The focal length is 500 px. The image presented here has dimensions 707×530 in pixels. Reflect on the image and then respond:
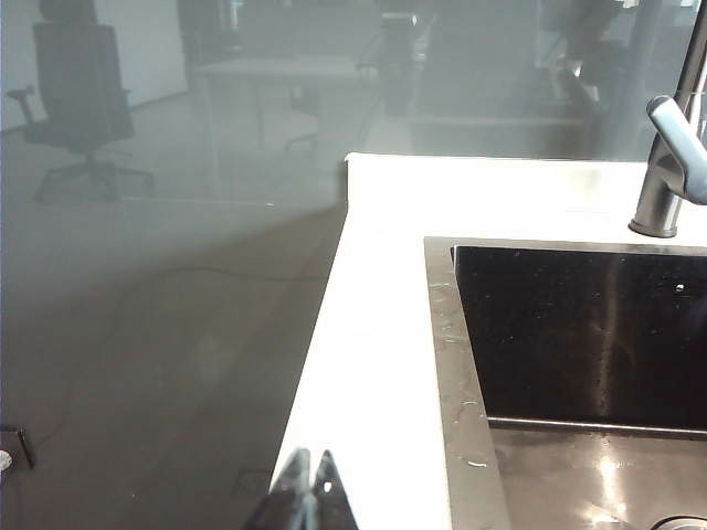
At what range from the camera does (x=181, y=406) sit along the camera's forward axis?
783mm

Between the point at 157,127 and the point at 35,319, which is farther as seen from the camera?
the point at 35,319

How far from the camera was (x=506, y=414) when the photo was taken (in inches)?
21.88

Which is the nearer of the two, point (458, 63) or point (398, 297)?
point (398, 297)

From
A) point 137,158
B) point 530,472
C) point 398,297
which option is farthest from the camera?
point 137,158

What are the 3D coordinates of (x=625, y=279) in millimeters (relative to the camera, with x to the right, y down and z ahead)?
(252, 13, 484)

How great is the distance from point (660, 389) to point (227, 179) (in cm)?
54.7

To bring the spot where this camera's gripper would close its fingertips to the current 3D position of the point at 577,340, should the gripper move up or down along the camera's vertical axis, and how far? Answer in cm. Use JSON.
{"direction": "down", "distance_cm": 3.8}

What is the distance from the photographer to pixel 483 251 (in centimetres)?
48.3

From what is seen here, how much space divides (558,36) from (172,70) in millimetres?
431

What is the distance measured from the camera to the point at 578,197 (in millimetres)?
590

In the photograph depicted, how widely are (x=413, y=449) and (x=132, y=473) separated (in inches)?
30.41

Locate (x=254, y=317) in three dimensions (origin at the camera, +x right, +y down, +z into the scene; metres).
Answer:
(-0.154, 0.072, 0.710)

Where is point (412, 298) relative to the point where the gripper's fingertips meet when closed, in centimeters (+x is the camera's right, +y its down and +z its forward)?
(4.8, -1.3, 29.7)

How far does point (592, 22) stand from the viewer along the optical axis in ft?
1.744

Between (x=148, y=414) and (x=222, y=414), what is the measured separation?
0.118 meters

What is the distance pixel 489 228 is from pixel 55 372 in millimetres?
678

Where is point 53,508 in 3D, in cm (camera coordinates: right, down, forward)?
(-55.1, 43.1, 89.2)

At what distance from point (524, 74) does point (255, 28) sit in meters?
0.302

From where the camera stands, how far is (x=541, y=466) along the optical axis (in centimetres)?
51.0

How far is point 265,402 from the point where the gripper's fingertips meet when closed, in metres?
0.713

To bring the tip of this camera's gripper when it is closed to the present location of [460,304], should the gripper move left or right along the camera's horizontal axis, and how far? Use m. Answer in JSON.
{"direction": "right", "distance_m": 0.083}

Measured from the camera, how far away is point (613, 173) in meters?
0.575

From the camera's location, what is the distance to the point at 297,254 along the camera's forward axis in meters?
0.666

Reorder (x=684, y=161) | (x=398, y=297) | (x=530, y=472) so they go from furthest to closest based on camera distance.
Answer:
(x=530, y=472), (x=684, y=161), (x=398, y=297)

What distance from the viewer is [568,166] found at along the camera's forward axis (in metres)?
0.579

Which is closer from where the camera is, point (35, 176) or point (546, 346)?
point (546, 346)
